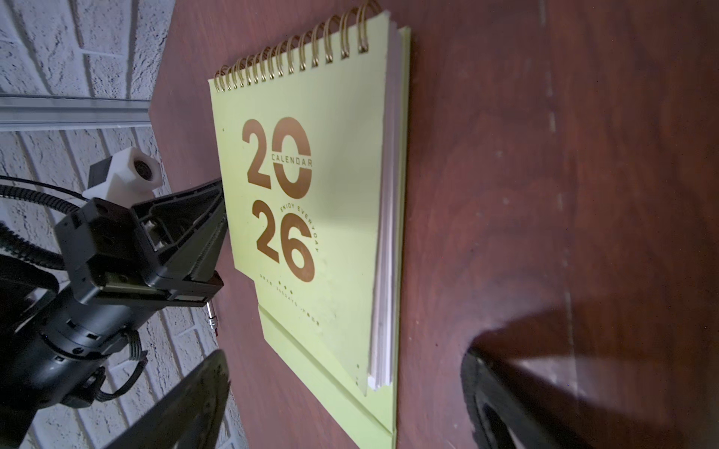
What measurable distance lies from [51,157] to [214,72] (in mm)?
434

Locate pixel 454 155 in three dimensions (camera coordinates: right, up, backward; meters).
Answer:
(0.035, 0.020, -0.083)

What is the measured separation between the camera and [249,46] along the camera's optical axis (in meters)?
0.151

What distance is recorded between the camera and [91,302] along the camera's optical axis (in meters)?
0.156

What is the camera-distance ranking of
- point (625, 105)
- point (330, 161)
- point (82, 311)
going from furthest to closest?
point (82, 311) → point (330, 161) → point (625, 105)

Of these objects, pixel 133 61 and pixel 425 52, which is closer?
pixel 425 52

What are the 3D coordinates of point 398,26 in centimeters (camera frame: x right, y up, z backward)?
(1.7, 6.2, -8.6)

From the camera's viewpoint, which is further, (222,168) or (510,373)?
(222,168)

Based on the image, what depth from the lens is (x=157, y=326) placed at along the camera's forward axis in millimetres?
482

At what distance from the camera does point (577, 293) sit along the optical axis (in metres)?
0.068

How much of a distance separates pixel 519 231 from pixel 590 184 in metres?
0.019

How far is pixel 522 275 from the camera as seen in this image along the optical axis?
0.077 m

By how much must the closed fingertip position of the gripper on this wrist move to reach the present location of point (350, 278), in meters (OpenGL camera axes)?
(0.000, 0.027, -0.017)

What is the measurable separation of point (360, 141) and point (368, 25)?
0.111ft

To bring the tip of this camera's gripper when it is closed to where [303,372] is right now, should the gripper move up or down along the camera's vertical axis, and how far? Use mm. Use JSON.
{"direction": "down", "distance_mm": 55}

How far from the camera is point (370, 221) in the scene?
0.097 m

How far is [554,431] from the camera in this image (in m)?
0.063

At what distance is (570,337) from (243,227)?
182 millimetres

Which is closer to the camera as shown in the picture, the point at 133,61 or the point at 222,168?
the point at 222,168

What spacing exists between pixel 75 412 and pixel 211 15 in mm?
591

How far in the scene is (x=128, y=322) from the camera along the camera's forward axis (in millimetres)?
192

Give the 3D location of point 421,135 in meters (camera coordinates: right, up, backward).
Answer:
(0.026, 0.028, -0.089)

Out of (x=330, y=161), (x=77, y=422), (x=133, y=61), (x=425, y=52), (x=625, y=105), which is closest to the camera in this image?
(x=625, y=105)

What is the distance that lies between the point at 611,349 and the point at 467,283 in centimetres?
3.7

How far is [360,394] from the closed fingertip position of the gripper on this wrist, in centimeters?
6.7

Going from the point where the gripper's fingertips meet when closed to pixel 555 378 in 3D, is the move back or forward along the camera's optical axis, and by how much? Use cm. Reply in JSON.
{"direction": "back", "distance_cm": 1.8}

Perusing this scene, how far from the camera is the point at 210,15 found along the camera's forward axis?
17.8 centimetres
